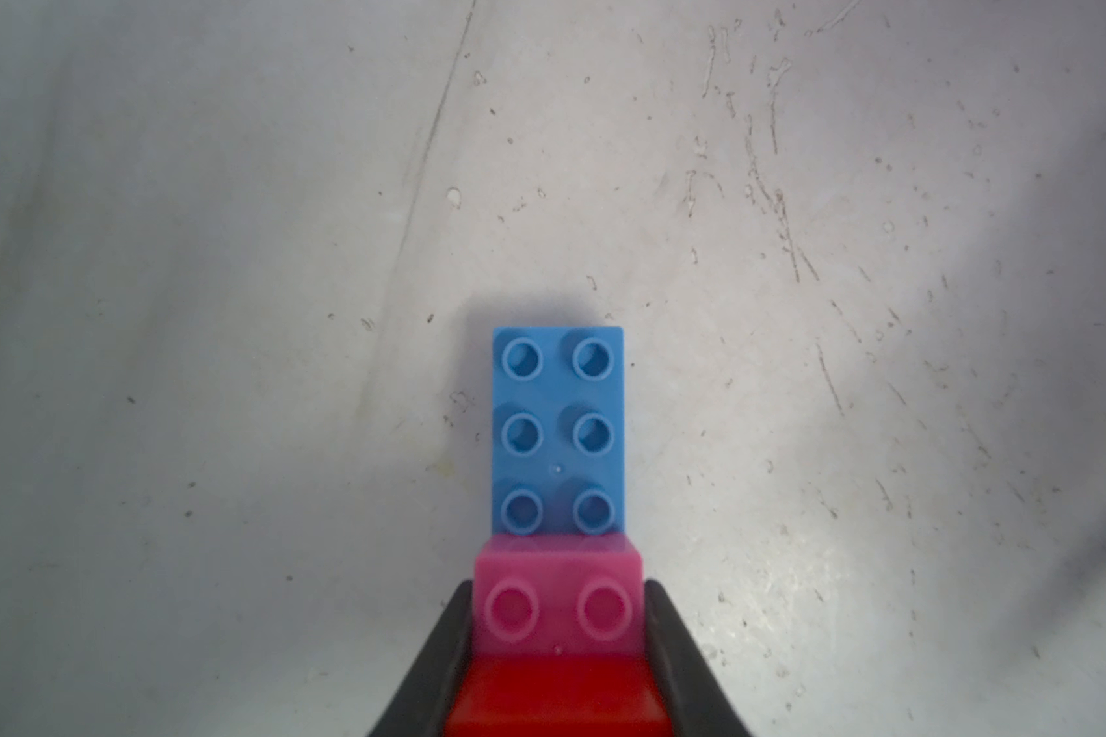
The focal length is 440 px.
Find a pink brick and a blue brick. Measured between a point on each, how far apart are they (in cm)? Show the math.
Pink brick: pixel (558, 587), depth: about 8.2 cm
Blue brick: pixel (558, 385), depth: about 10.1 cm
Offset in the image plane: about 3.4 cm
Depth offset = 10.1 - 8.2 = 1.9 cm
Straight-line distance = sqrt(offset in the image plane^2 + depth offset^2) = sqrt(3.4^2 + 1.9^2) = 3.9 cm
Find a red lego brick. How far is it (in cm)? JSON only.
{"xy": [532, 704], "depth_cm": 6.7}
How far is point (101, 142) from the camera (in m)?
0.125
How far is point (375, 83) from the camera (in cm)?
12.6
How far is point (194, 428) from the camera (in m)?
0.121
